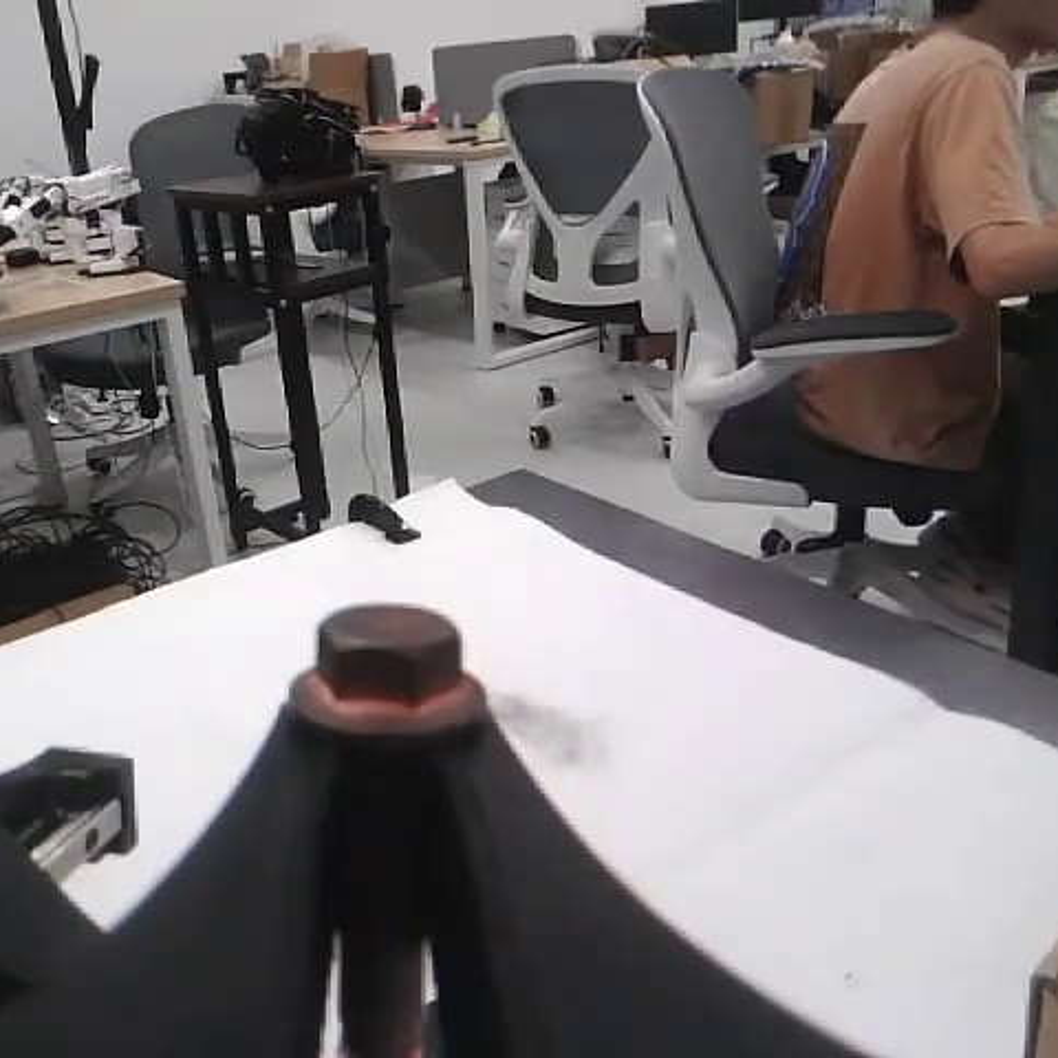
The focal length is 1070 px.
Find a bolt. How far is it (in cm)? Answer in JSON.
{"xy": [378, 651], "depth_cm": 10.8}
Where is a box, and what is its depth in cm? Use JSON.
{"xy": [785, 93], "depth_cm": 311.4}
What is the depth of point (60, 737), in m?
0.590
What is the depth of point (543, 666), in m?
0.607
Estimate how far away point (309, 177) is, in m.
2.124
